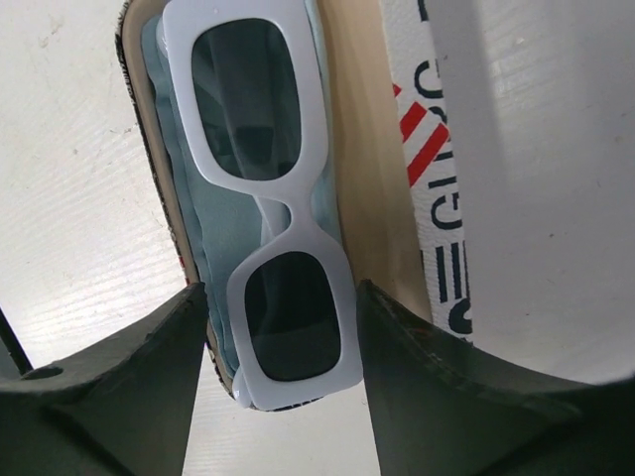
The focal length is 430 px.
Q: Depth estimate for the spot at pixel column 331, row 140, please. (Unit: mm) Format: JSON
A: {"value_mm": 134}
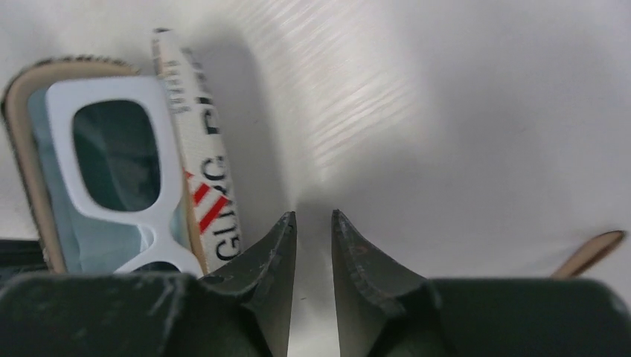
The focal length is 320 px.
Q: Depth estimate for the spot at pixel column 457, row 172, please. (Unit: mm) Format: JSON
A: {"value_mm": 132}
